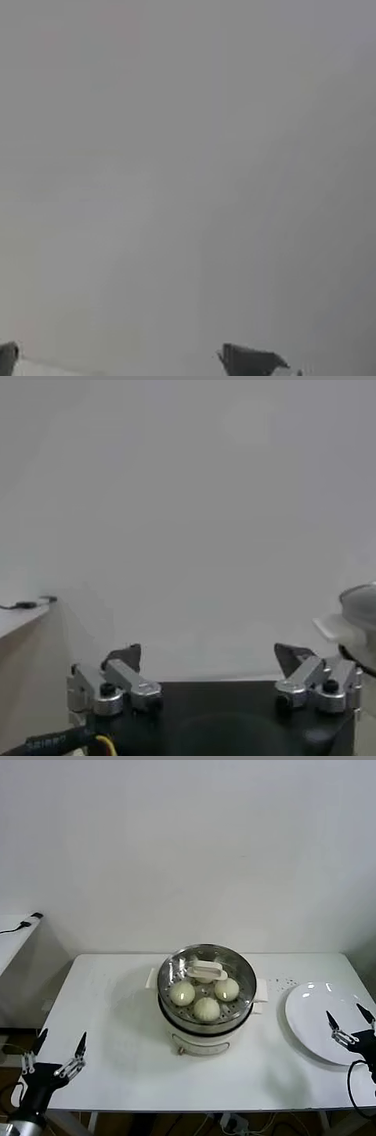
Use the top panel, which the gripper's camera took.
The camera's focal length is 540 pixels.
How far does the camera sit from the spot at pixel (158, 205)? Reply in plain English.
The camera is separated from the spot at pixel (158, 205) by 24.1 in.
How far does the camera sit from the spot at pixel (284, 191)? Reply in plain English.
The camera is separated from the spot at pixel (284, 191) by 24.1 in.
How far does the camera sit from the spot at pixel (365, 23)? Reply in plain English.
The camera is separated from the spot at pixel (365, 23) by 23.6 in.
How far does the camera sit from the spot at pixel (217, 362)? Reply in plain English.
The camera is separated from the spot at pixel (217, 362) by 24.6 in.
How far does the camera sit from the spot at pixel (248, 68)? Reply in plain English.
The camera is separated from the spot at pixel (248, 68) by 23.7 in.
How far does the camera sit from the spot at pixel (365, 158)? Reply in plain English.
The camera is separated from the spot at pixel (365, 158) by 24.0 in.
